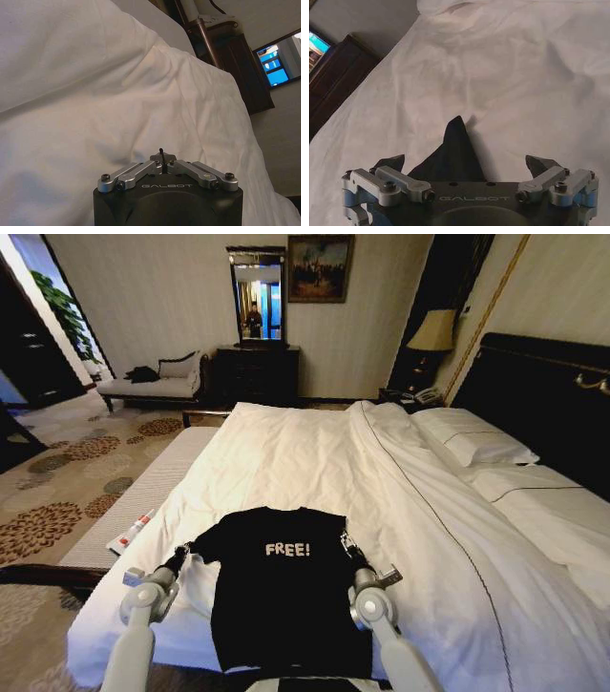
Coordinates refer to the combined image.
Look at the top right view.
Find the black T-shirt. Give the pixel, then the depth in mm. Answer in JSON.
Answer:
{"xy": [456, 146], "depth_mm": 333}

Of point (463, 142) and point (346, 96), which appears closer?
point (463, 142)

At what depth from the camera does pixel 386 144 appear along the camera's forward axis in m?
0.560

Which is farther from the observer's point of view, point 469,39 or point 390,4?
point 390,4

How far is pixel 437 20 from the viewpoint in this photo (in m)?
1.017

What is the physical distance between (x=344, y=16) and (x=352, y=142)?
2.780 metres

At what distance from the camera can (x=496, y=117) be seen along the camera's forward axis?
1.099 ft

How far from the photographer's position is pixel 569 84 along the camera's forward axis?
27.6cm

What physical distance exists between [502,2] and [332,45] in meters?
3.068

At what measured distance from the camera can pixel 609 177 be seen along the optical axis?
0.651 ft

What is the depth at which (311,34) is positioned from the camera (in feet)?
9.673

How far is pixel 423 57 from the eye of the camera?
2.290ft

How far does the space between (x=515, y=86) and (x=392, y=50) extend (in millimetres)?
1216

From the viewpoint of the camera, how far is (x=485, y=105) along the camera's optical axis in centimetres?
36.9

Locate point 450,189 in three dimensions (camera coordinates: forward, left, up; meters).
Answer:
(0.143, 0.005, -0.042)

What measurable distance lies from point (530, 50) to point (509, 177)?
7.79 inches

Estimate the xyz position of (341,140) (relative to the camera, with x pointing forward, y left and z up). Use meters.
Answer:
(0.914, 0.426, -0.100)
